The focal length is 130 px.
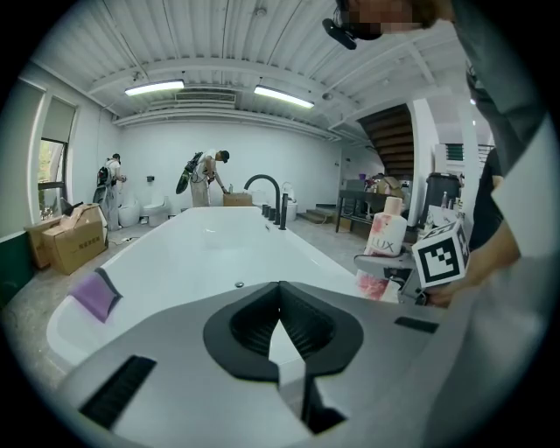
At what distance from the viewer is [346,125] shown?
270.1cm

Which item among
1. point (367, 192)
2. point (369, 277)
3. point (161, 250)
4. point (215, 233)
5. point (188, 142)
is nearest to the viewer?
point (369, 277)

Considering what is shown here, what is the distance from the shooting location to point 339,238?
7.095 ft

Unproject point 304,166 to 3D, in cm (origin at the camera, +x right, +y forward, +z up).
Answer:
(68.8, 345.5, 153.5)

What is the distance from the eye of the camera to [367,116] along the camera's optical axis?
2.098 metres

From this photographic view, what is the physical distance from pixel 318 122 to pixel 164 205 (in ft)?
13.834

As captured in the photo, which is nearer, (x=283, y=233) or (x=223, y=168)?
(x=283, y=233)

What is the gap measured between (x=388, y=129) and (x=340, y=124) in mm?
1159

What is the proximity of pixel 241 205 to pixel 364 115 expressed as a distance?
3242 millimetres

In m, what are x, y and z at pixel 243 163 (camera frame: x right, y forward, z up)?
(-0.844, 2.868, 1.376)

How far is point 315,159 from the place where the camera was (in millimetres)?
3522

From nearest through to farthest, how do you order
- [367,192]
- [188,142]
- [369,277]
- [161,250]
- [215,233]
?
[369,277]
[161,250]
[215,233]
[367,192]
[188,142]

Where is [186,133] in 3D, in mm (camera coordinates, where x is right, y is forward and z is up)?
(-2064, 2240, 1972)

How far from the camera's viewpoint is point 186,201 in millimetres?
2587

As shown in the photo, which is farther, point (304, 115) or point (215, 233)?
point (304, 115)

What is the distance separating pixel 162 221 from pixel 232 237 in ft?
7.292

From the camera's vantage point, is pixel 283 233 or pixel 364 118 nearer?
pixel 283 233

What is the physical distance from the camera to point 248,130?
272.2 centimetres

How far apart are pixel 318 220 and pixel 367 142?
312.4cm

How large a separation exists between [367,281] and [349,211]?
285.3 cm

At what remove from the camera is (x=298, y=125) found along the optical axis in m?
2.780

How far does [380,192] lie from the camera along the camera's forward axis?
1.904m

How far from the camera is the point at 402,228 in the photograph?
7.65 inches
